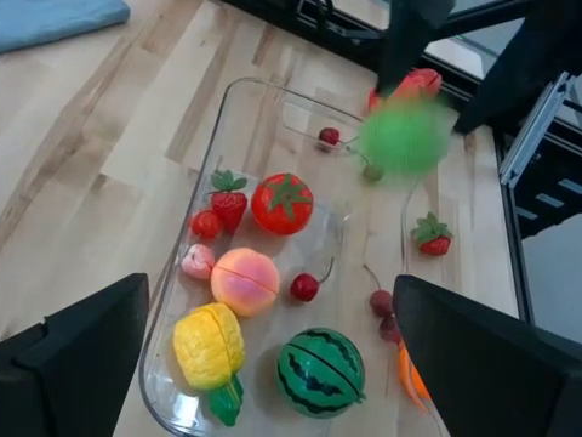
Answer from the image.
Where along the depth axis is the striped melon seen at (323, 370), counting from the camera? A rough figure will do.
26cm
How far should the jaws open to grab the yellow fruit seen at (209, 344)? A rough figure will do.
5cm
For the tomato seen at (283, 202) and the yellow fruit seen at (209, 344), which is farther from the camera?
the tomato
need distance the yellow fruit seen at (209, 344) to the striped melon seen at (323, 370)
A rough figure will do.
8cm
